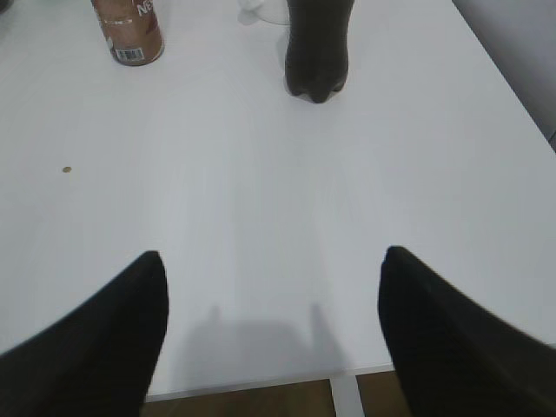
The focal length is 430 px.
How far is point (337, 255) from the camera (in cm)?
30.2
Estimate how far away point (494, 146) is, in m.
0.36
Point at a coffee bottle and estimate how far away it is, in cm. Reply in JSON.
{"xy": [128, 21], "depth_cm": 40.0}
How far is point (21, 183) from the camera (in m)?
0.34
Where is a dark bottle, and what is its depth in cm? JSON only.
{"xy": [317, 62], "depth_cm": 35.9}
